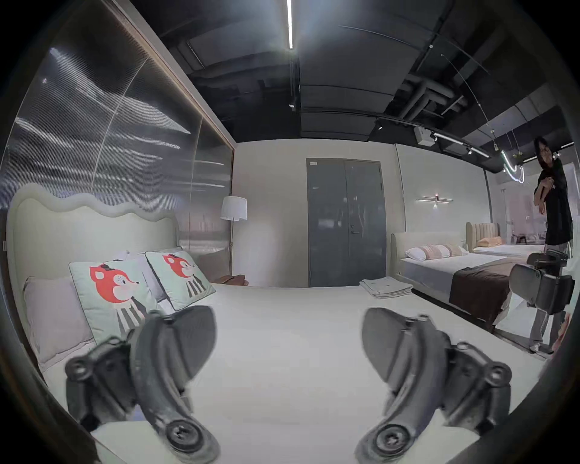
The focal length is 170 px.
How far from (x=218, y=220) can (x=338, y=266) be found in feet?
6.976

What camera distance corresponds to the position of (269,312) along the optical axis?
86.9 centimetres

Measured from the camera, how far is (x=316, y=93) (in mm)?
1790

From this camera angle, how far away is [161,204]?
126.8 centimetres

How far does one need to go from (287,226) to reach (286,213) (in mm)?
224

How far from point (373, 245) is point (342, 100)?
243.4cm

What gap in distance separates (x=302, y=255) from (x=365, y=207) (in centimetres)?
141.7

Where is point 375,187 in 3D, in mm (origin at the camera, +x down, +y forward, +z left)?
(-832, 2874, -1575)

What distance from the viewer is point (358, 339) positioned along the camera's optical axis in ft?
1.843

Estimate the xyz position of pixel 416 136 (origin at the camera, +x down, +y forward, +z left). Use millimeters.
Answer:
(-2172, 2824, -2864)

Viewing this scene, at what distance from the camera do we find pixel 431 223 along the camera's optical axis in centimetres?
274.0

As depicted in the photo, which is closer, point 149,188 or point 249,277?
point 149,188

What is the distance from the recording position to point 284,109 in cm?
300.3

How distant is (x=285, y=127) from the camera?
3002 mm

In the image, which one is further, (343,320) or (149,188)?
(149,188)

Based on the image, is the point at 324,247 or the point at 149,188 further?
the point at 324,247

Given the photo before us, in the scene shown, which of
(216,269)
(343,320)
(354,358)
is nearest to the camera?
(354,358)

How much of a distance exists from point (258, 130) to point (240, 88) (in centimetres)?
98.4

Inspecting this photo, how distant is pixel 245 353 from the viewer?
0.496m

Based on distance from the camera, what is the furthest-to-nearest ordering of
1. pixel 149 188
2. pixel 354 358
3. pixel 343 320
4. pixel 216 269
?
pixel 216 269 > pixel 149 188 > pixel 343 320 > pixel 354 358

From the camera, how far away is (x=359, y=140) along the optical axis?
290.2 centimetres

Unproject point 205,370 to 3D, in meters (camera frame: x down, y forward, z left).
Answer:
(0.428, 0.373, 0.263)

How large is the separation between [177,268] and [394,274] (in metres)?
3.134
